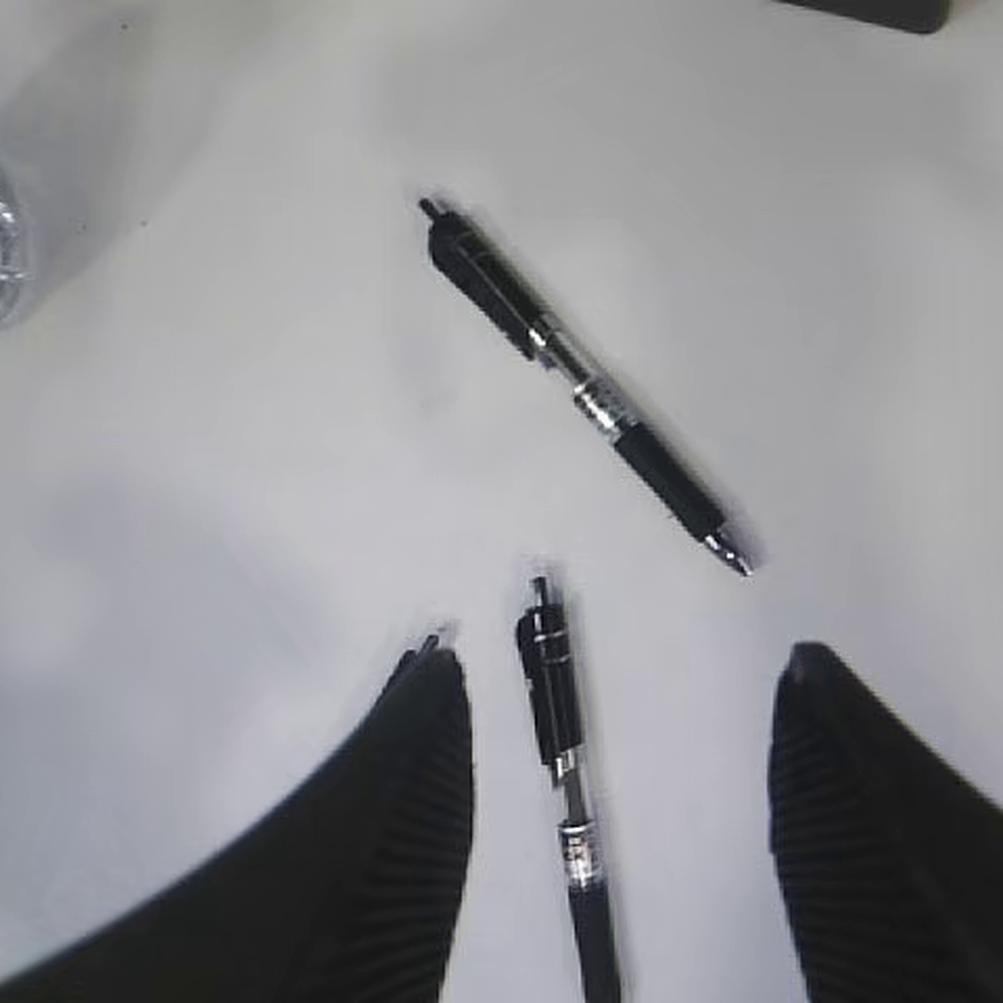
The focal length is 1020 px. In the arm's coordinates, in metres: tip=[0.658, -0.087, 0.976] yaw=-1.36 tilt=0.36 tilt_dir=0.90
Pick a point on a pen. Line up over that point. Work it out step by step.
Pen: pixel (464, 255)
Where the gripper would land: (750, 460)
Offset right in the image ≈ -0.085 m
Offset up in the image ≈ 0.059 m
Image right, in the arm's axes = (cos(yaw), sin(yaw)) = (cos(-1.36), sin(-1.36)) = (0.209, -0.978)
Image up, in the arm's axes = (-sin(yaw), cos(yaw)) = (0.978, 0.209)
Move = offset right * image right + offset up * image up = -0.085 * (0.209, -0.978) + 0.059 * (0.978, 0.209) = (0.040, 0.095) m
Target = tip + move = (0.658, -0.087) + (0.040, 0.095) = (0.698, 0.008) m
Distance to move = sqrt(0.040^2 + 0.095^2) = 0.103 m
Lined up before the move (within 0.02 m)? 0.103 >= 0.02, so no
